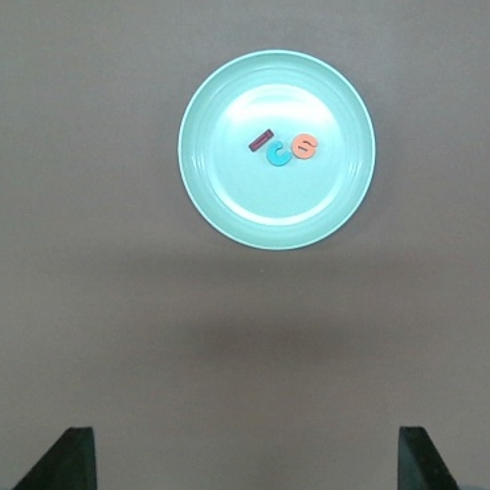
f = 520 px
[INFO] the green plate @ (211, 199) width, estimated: 19.7 cm
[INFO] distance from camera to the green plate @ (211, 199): 52.6 cm
